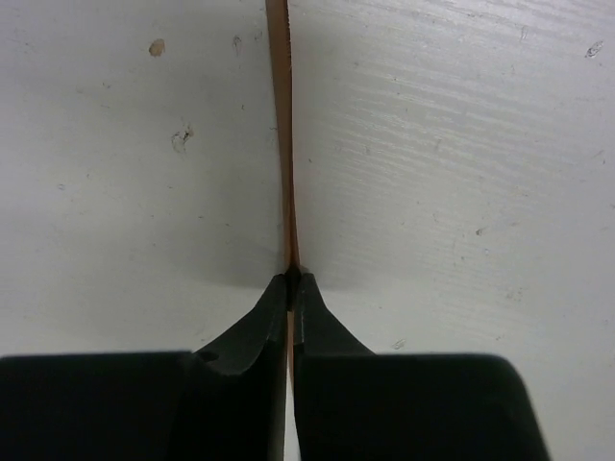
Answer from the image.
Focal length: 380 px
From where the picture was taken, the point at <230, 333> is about 88 millimeters away.
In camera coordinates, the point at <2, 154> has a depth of 132 millimeters.
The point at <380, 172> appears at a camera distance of 128 millimeters.
